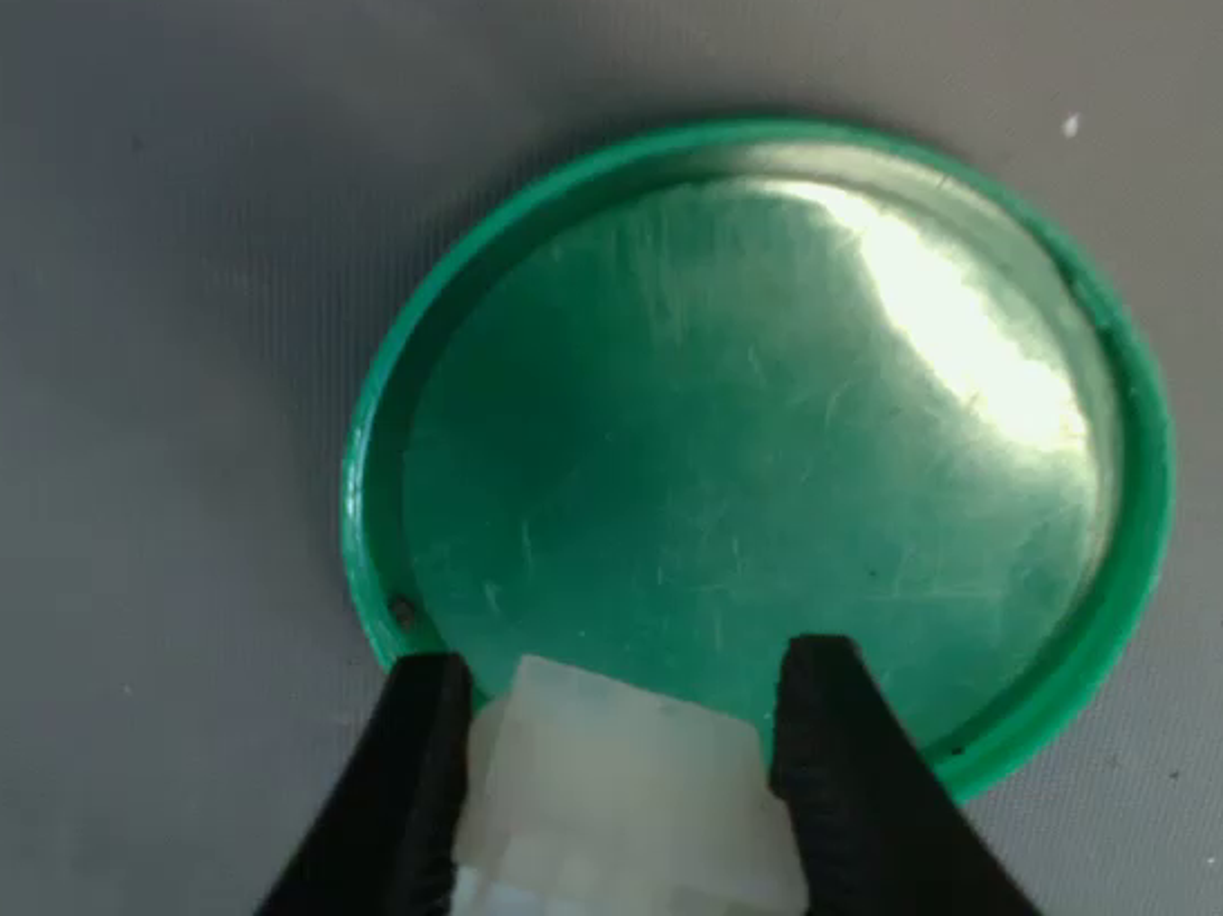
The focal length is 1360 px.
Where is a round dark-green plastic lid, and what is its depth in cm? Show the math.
Location: (753, 384)
Opposite edges: (380, 350), (1167, 515)
Apparent span = √((1167 - 380)² + (515 - 350)²) = 804 px
True span ≈ 8.6 cm
Depth = focal length · true span / apparent span = 1360 · 8.6 / 804 = 14.5 cm
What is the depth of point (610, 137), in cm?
13.7
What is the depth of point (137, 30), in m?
0.134
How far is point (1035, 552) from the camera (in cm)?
15.1
